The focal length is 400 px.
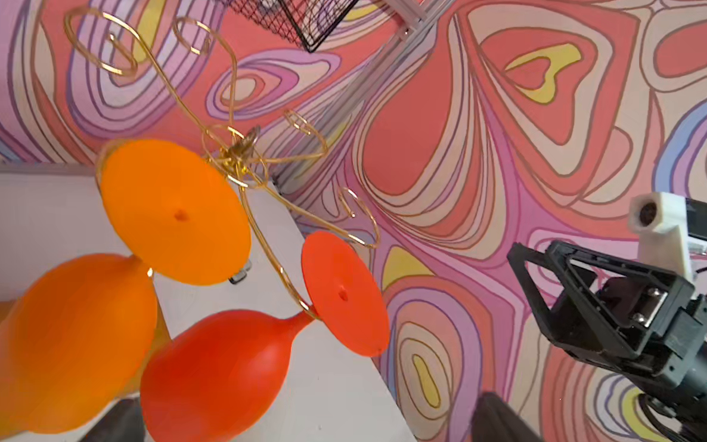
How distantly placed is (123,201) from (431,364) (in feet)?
2.474

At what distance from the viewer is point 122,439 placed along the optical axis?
7.2 centimetres

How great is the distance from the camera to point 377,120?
853 mm

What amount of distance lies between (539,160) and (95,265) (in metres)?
0.683

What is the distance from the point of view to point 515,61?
71.9 centimetres

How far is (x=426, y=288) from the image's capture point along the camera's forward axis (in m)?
0.816

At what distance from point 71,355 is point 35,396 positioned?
35mm

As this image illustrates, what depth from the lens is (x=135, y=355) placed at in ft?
0.728

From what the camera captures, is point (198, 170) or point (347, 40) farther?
point (347, 40)

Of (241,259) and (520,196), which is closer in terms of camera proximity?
(241,259)

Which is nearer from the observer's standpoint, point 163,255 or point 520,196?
point 163,255

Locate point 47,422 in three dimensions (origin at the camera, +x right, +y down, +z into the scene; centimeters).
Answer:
(-17.7, 10.8, 21.5)

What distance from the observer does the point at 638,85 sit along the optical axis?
638 mm

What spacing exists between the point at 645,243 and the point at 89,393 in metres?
0.432

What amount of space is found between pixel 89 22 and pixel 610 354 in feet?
1.970

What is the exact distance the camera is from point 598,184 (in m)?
0.670

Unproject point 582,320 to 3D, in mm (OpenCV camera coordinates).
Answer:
(189, 77, 373)

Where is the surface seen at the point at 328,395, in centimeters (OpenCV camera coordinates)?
(-4.6, 26.3, 66.9)

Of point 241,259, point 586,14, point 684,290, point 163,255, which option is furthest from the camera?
point 586,14

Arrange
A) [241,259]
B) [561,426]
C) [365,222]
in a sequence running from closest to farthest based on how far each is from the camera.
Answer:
[241,259] → [561,426] → [365,222]

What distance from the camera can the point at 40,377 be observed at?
0.649 feet

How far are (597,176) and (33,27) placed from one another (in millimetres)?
790

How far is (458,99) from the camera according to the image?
0.768m
